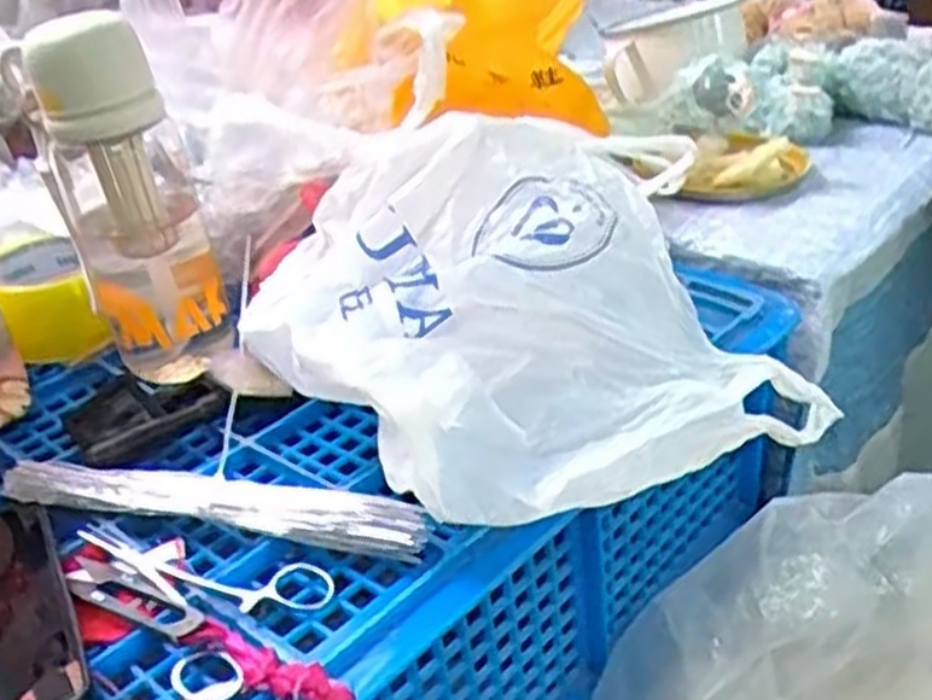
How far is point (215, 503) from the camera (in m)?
0.502
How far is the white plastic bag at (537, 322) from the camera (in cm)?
53.8
